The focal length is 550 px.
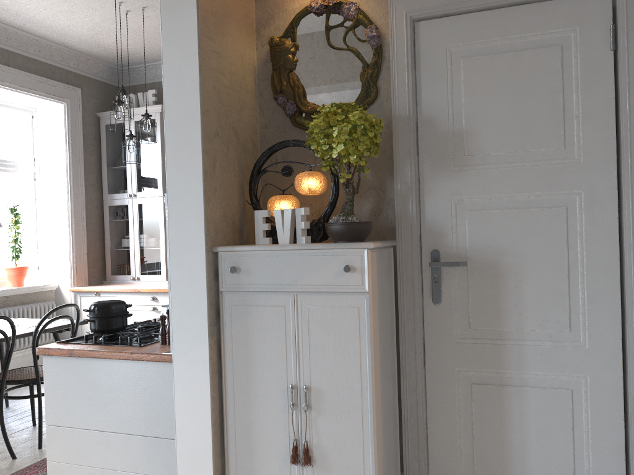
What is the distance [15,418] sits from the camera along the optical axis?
4.17m

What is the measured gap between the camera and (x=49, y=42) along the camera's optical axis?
17.6 ft

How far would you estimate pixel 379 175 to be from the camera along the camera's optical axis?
93.5 inches

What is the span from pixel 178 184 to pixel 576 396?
176 cm

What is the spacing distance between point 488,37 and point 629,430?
159 cm

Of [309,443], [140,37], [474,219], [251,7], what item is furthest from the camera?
[140,37]

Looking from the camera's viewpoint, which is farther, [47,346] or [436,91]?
[47,346]

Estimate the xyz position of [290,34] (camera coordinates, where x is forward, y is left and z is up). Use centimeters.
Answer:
(249, 23, 92)

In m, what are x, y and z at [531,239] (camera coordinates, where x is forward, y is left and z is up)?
(2.15, -0.75, -0.01)

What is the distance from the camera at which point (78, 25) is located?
5.00m

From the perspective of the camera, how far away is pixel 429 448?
230cm

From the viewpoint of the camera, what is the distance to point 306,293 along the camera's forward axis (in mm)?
2046

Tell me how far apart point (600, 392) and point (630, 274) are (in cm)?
47

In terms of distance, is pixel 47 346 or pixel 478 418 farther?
pixel 47 346

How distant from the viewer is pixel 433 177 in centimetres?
227

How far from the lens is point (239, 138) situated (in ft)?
7.89

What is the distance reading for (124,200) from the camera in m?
6.01

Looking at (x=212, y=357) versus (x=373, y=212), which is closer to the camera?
(x=212, y=357)

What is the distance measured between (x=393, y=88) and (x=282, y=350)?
1.16m

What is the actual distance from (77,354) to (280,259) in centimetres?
109

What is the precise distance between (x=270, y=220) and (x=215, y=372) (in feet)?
2.20

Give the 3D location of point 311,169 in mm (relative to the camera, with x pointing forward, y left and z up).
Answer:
(2480, 131, 307)

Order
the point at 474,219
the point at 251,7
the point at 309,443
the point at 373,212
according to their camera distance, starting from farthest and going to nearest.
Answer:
the point at 251,7
the point at 373,212
the point at 474,219
the point at 309,443
